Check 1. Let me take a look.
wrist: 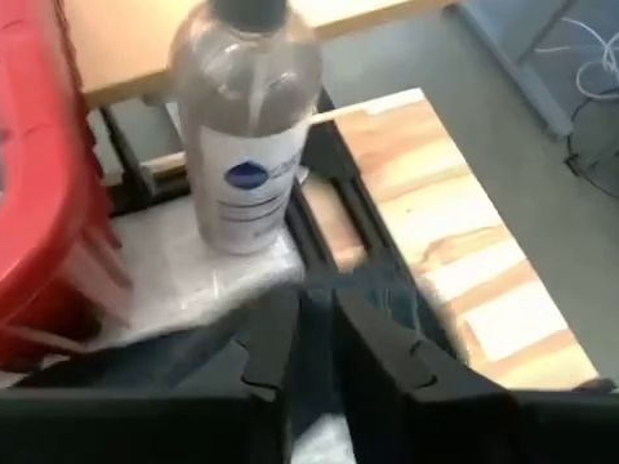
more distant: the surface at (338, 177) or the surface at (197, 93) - the surface at (338, 177)
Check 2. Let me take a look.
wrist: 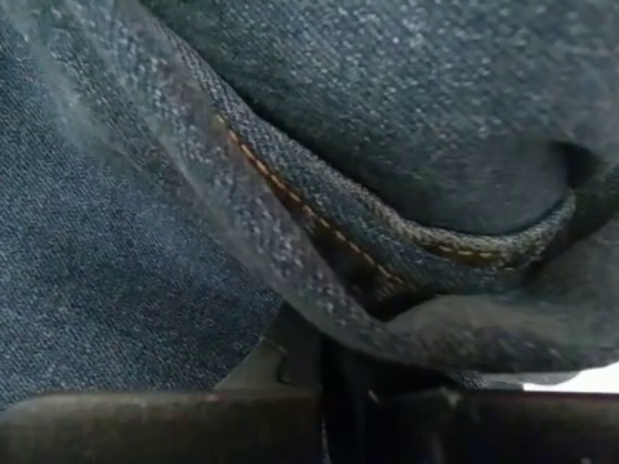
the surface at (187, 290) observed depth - 12 cm
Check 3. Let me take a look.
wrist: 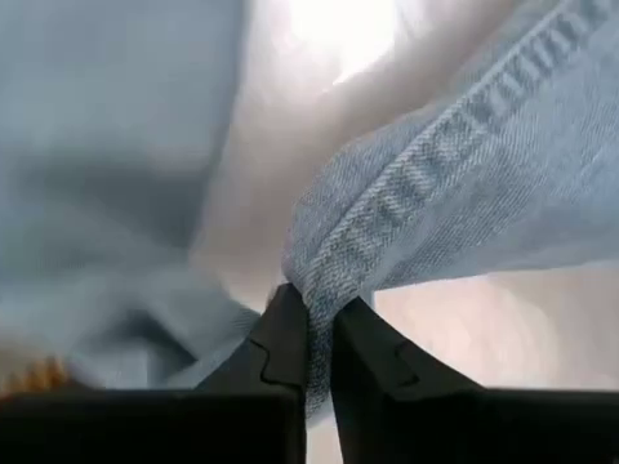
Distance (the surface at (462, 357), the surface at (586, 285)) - 8 cm
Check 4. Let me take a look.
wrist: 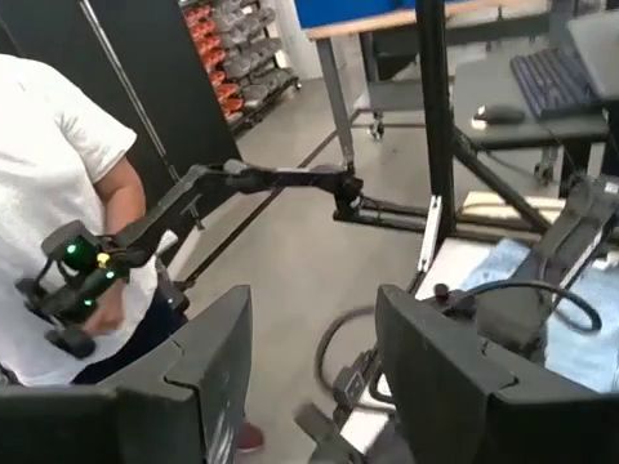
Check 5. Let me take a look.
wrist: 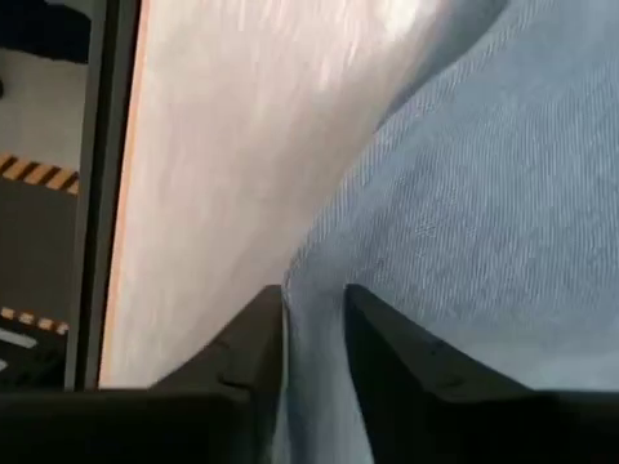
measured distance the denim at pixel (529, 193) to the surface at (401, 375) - 9 cm
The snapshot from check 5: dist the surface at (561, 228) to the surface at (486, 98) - 5 cm
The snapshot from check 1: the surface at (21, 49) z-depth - 14 cm
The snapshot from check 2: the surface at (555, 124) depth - 8 cm
